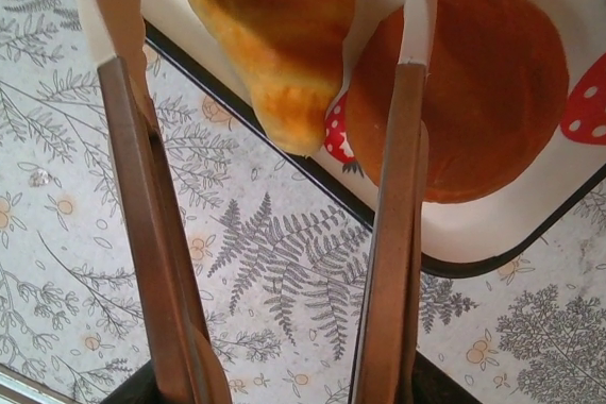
Input: how far away is the round brown bun from the camera in this shot
Output: 0.158 m
Input: Quick one: depth of the golden croissant?
Output: 0.154 m
Input: Give me the in-plane correction for aiming the gripper at the golden croissant.
Output: left by 0.002 m, up by 0.071 m
Input: how much do we translate the arm in the plane perpendicular to the gripper's axis to target the round brown bun
Output: right by 0.082 m, up by 0.047 m
Input: I need to line up with the strawberry-print tray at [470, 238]. How far sideways?
Output: right by 0.101 m
Input: Question for the scene: gripper goes 0.2 m ahead in its facing direction — is the strawberry-print tray still beyond it? (yes/no)
Output: no
